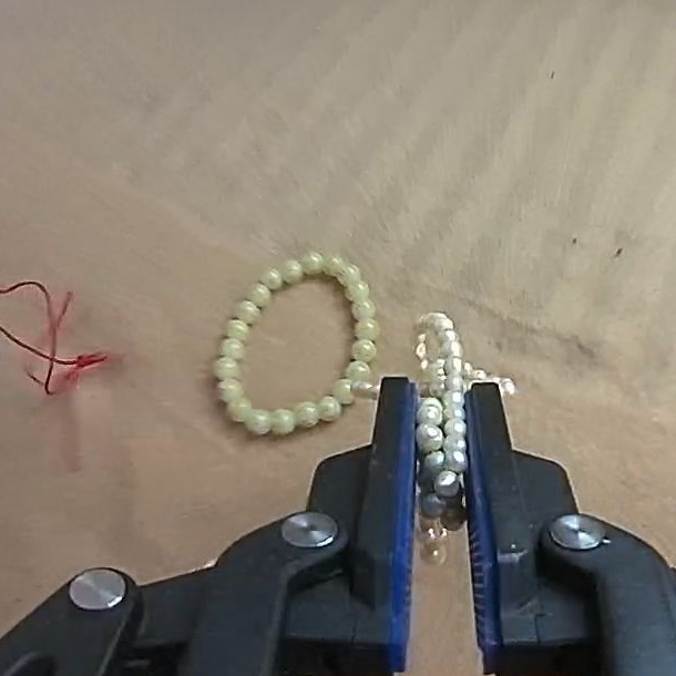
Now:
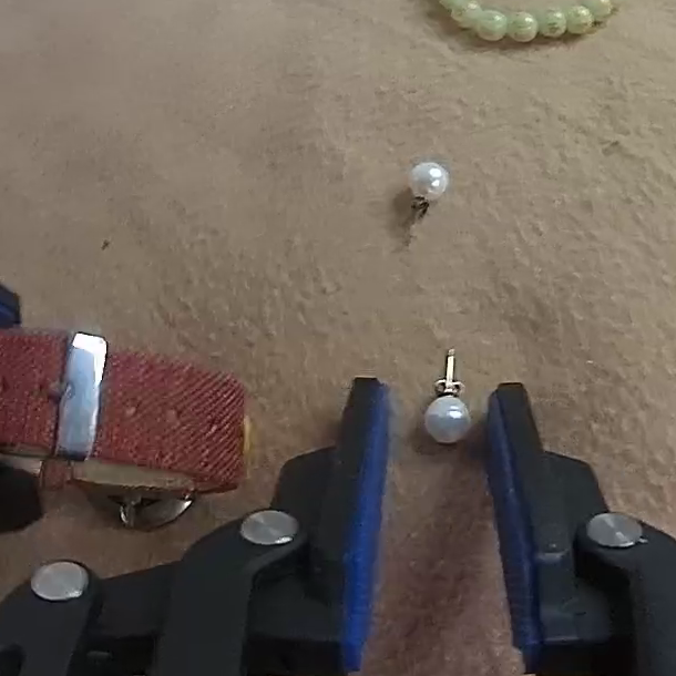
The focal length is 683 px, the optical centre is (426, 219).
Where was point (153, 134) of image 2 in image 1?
[30, 512]
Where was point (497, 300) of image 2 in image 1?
hidden
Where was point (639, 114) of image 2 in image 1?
hidden
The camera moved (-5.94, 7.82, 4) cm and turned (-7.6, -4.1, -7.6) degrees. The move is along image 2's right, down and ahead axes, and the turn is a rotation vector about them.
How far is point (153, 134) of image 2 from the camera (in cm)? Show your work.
Match in image 1: (30, 512)
Lens distortion: too large to triangulate
Depth ≈ 16.9 cm
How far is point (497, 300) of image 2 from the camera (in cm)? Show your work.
Match in image 1: hidden, so can't triangulate
Depth ≈ 13.6 cm
